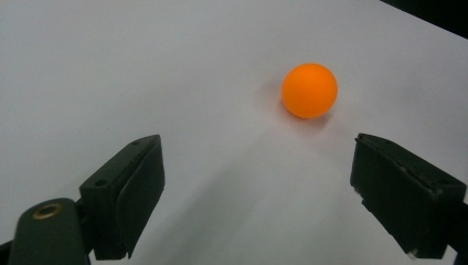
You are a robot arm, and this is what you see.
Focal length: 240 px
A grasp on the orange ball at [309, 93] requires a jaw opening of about 38 mm.
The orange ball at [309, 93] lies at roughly 163 mm from the camera.
